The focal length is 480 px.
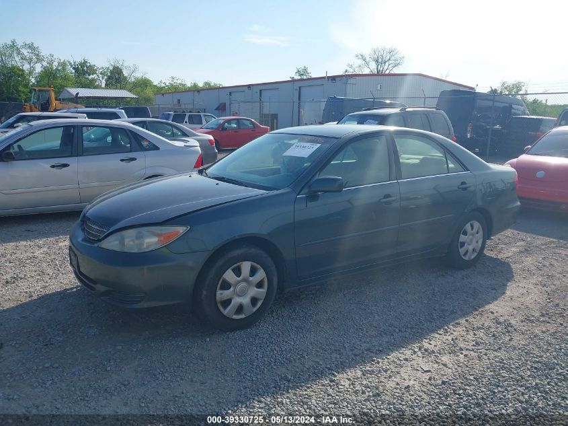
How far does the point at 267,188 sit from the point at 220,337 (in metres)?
1.29

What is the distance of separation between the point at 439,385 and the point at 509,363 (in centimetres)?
67

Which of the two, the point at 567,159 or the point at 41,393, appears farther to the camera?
the point at 567,159

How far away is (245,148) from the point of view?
525cm

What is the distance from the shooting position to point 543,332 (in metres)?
4.02

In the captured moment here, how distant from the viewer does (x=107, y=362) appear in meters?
3.33

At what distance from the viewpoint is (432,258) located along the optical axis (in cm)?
570

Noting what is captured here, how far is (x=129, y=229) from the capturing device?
11.8 ft

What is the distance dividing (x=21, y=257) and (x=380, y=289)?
4.03m

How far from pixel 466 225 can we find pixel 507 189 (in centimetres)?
90

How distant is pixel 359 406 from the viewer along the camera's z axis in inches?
115

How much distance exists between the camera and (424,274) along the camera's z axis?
5305mm

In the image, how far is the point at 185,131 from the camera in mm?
12578

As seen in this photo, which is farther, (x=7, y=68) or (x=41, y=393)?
(x=7, y=68)

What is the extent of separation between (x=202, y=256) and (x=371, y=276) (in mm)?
2280

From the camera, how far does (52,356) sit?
133 inches

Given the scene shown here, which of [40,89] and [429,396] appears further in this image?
[40,89]

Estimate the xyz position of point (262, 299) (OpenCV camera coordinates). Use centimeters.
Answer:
(-17, 69, 388)

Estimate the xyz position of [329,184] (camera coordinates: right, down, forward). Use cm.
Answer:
(38, -24, 401)

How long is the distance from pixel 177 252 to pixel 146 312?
0.55 meters

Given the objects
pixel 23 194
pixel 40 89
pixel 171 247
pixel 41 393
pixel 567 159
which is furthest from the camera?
pixel 40 89

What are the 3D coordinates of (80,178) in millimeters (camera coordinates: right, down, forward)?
(-2982, -504, 7098)

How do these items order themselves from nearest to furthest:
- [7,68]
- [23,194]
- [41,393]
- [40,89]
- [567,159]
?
[41,393]
[23,194]
[567,159]
[40,89]
[7,68]
